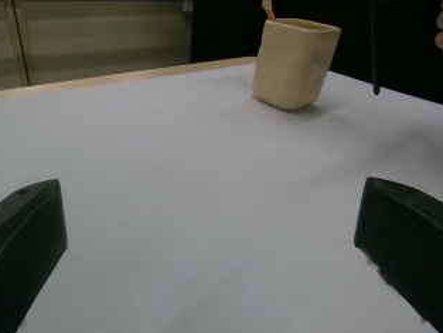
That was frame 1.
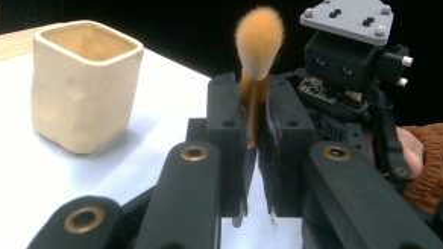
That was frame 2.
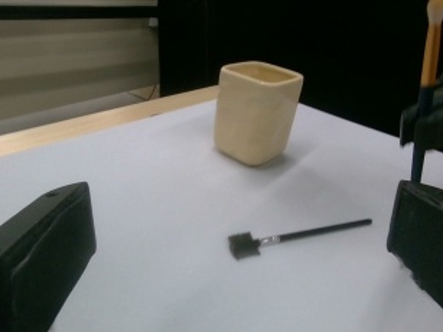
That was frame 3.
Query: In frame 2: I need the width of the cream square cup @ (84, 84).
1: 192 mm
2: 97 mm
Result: 2
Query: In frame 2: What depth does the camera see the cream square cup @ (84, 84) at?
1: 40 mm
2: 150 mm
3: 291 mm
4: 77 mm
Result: 3
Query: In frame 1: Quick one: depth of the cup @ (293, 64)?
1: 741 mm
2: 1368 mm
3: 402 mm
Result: 3
